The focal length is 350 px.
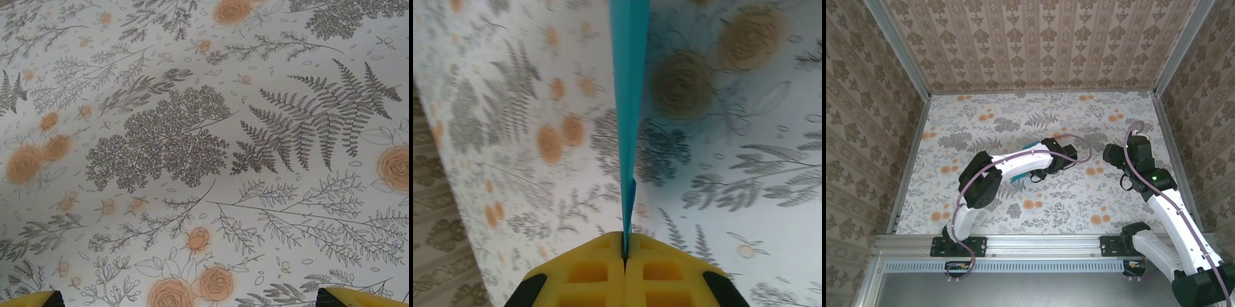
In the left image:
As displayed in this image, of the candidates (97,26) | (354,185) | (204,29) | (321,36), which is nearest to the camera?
(354,185)

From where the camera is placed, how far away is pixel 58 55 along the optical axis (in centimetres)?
42.4

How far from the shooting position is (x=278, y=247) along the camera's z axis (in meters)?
0.277

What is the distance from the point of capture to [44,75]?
0.415m

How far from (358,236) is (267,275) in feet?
0.248

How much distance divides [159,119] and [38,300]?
0.283m

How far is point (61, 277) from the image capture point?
0.999ft

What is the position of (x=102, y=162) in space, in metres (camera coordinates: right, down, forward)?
(-0.103, 0.009, 0.346)

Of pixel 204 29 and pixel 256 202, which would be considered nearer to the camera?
pixel 256 202

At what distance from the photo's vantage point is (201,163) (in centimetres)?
32.2

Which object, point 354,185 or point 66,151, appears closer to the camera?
point 354,185

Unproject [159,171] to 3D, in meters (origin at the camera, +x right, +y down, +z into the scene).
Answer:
(-0.043, 0.017, 0.328)

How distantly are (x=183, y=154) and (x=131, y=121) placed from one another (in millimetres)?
71

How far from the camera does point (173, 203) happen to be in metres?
0.312

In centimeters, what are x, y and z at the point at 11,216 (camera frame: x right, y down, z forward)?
(-19.8, 6.4, 34.3)

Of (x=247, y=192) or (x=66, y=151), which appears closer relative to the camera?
(x=247, y=192)

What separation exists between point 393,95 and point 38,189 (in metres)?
0.349

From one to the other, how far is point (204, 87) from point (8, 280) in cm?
26.8

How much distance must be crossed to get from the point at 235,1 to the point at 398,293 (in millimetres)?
323

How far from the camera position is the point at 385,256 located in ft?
0.847

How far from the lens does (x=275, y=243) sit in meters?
0.278

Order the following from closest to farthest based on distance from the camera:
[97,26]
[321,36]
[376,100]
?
1. [376,100]
2. [321,36]
3. [97,26]

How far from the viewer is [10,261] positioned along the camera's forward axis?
0.322m
